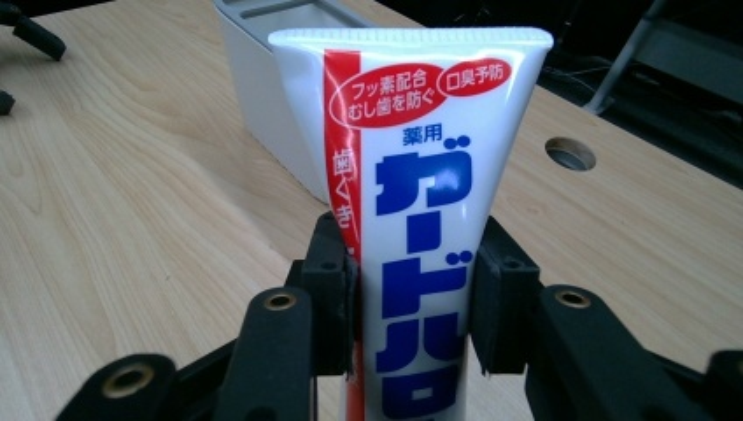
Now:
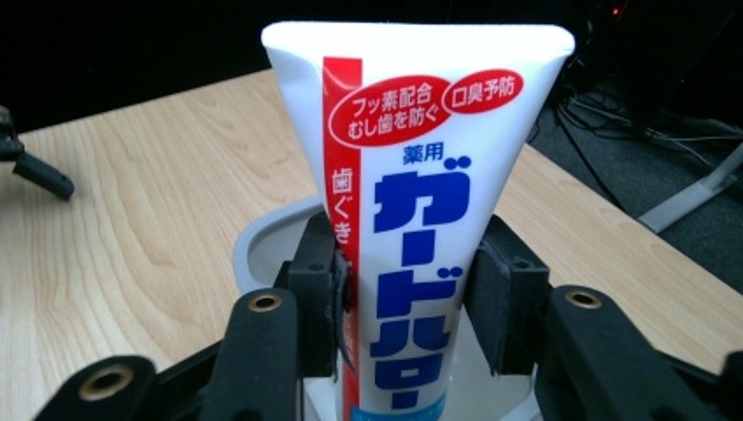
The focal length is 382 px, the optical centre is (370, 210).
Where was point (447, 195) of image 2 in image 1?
moved
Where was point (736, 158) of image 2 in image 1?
[608, 82]
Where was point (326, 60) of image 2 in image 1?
moved
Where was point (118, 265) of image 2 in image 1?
[116, 92]
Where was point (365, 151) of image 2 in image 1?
moved
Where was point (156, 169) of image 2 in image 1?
[129, 42]
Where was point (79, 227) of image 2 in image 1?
[77, 74]
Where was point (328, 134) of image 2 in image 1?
moved
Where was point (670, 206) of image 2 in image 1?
hidden
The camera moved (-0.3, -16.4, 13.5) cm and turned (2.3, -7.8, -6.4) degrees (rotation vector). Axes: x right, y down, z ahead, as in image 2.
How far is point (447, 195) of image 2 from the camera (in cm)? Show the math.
Match in image 1: it moved, so can't triangulate
Depth by eye ≈ 7.3 cm
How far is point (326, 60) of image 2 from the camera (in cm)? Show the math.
Match in image 1: it moved, so can't triangulate
Depth by eye ≈ 6.2 cm
